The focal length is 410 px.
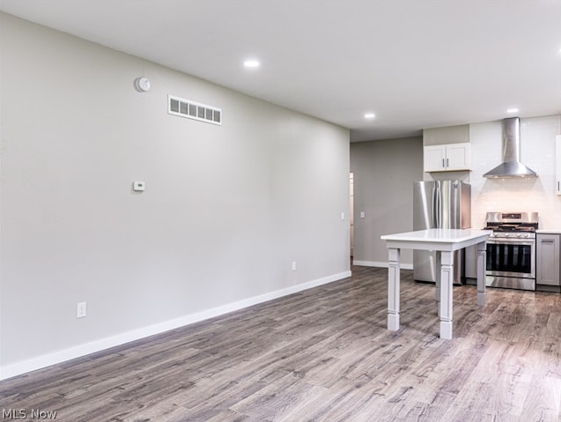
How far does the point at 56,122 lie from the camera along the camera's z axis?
124 inches

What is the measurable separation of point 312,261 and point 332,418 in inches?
155

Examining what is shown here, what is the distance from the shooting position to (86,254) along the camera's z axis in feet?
10.9

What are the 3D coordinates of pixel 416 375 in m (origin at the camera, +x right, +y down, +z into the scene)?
(0.97, 1.17, 2.91)

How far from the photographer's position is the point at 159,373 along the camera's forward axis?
296 centimetres

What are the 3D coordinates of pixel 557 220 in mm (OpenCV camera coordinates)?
(4106, 144, 6055)

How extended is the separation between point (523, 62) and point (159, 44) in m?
3.36

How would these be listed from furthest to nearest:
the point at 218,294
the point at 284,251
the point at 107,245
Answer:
the point at 284,251 > the point at 218,294 > the point at 107,245

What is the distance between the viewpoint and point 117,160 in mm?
3567

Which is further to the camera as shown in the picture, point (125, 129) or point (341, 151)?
point (341, 151)

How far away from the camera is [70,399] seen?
8.35ft

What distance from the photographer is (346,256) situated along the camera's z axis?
7136 mm

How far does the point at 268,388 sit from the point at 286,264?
2981 millimetres

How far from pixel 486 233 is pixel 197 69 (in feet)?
12.3

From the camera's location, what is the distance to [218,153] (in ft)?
15.0

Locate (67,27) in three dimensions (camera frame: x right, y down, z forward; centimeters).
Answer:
(-163, -140, 313)

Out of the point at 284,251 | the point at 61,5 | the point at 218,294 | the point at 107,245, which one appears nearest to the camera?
the point at 61,5

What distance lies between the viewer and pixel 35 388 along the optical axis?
2688 millimetres

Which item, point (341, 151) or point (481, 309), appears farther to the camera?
point (341, 151)

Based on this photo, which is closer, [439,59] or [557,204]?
[439,59]

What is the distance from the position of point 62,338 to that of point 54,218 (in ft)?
3.06

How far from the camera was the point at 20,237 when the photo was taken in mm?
2936

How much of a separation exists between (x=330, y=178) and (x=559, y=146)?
3318 mm
